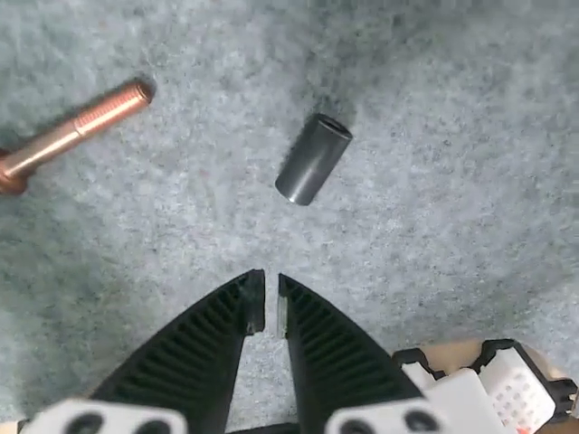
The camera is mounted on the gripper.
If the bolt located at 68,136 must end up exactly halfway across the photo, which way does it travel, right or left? Right.
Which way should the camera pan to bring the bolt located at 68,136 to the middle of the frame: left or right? Left.
